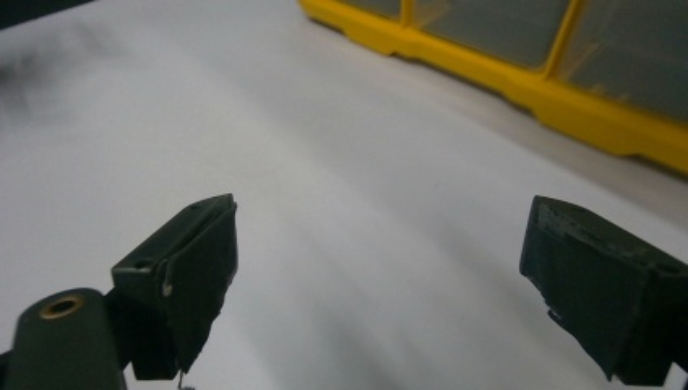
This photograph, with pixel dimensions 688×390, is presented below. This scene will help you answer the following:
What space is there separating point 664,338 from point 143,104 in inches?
13.63

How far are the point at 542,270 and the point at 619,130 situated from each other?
0.174 m

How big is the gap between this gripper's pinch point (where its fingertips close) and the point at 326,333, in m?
0.079

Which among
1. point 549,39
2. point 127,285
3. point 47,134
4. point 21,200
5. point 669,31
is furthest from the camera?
point 47,134

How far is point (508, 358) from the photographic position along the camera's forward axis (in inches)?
5.91

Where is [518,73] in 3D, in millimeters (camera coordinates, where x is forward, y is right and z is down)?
(238, 119, -82)

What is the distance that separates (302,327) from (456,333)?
0.233ft

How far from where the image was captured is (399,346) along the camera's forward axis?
157 mm

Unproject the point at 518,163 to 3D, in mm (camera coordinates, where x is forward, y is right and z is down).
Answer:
(220, 110, -20)

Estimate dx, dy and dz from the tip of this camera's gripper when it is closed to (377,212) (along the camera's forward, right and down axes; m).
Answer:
(0.094, 0.011, 0.004)

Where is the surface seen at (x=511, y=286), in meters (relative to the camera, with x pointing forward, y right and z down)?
(0.170, 0.081, 0.045)

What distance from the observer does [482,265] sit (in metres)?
0.179

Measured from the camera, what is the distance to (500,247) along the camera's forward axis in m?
0.184

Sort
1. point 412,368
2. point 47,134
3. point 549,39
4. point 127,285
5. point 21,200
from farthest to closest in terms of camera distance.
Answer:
point 47,134 → point 21,200 → point 549,39 → point 412,368 → point 127,285

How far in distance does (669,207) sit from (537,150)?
0.236 feet

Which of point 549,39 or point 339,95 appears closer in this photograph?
point 549,39

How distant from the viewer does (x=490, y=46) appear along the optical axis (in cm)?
24.8

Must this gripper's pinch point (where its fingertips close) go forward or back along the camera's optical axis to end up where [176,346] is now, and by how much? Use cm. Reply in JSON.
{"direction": "back", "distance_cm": 4.6}

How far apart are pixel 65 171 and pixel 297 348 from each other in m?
0.221

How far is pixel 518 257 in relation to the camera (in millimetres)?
179

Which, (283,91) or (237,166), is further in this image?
(283,91)

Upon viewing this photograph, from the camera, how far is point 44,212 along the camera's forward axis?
0.231m

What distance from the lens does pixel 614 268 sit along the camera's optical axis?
65mm

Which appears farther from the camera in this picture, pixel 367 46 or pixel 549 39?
pixel 367 46

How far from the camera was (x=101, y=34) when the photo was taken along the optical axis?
0.401m

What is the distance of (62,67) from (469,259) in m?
0.426

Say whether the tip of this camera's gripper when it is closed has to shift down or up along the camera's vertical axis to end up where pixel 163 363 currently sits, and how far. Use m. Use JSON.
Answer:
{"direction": "down", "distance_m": 0.026}
